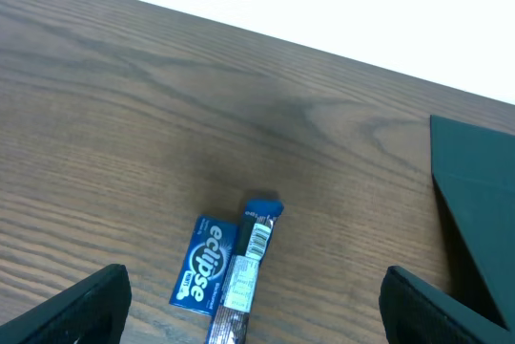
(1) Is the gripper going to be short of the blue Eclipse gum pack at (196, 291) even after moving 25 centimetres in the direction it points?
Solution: No
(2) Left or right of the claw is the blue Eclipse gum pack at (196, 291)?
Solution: Left
